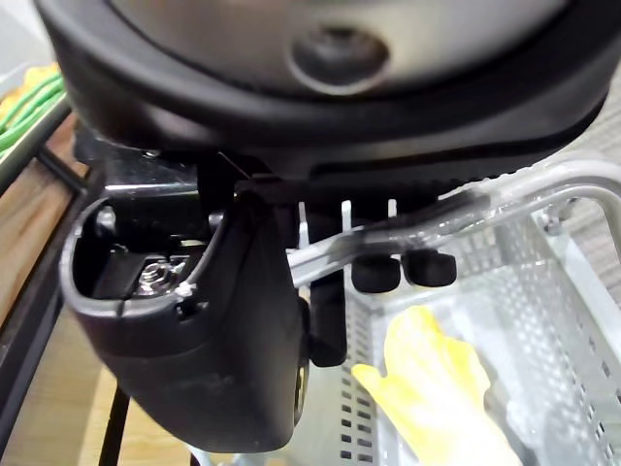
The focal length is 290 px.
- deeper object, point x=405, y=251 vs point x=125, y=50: point x=405, y=251
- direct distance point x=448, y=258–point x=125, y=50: 11.0 centimetres
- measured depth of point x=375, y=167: 5.8 centimetres
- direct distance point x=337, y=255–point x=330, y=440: 22.3 centimetres
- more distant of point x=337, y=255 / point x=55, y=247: point x=55, y=247
